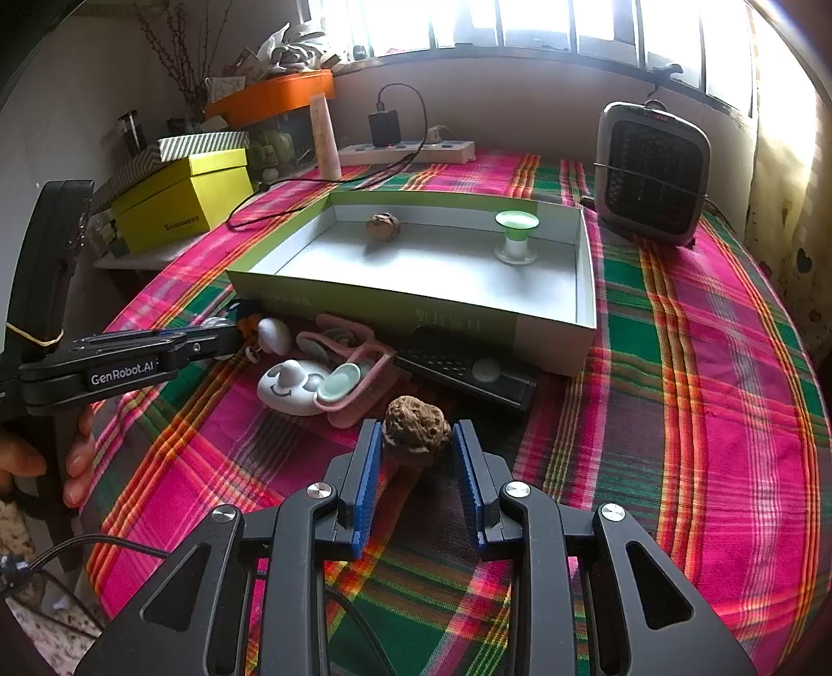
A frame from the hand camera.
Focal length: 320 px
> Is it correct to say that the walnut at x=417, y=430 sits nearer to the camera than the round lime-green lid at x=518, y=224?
yes
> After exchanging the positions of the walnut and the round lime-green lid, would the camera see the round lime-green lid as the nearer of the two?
yes
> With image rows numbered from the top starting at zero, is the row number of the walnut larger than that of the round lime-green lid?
yes
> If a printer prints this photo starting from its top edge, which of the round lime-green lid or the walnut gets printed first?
the round lime-green lid
